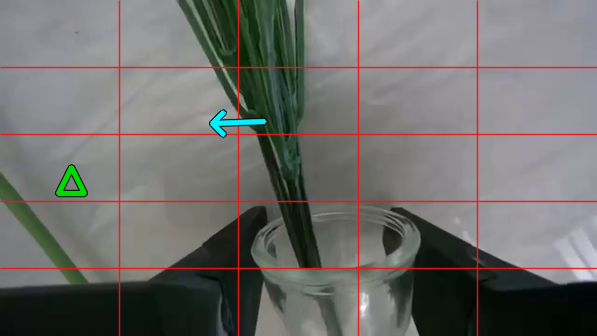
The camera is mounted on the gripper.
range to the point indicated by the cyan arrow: 10.9 centimetres
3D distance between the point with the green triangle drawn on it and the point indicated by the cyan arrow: 5.7 centimetres
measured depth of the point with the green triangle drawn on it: 11.1 centimetres
